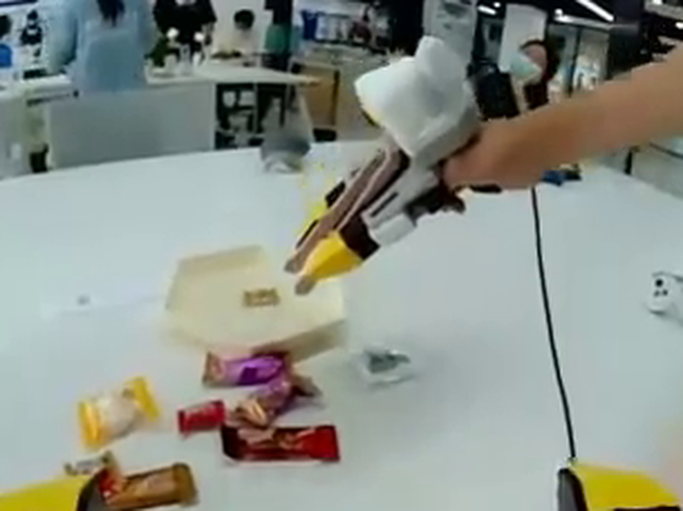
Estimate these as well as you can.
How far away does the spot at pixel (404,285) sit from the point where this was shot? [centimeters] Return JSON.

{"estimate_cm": 63.2}

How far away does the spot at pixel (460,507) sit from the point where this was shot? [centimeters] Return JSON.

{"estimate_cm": 32.3}

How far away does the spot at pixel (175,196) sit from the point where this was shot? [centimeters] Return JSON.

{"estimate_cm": 84.4}

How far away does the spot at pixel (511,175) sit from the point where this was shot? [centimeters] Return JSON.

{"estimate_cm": 33.7}

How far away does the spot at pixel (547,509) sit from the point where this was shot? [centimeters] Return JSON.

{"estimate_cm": 32.0}

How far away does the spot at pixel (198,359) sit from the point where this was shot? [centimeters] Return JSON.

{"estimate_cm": 44.8}

